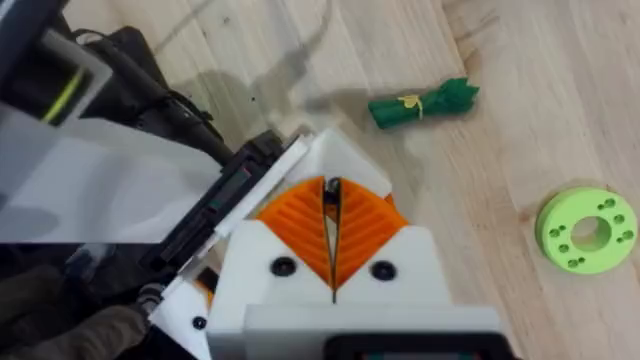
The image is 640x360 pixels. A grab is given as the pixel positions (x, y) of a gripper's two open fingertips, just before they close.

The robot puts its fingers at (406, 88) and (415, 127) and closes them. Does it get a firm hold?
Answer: Yes

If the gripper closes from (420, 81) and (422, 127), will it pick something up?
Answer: Yes

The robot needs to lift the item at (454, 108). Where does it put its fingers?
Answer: [[416, 82], [423, 128]]

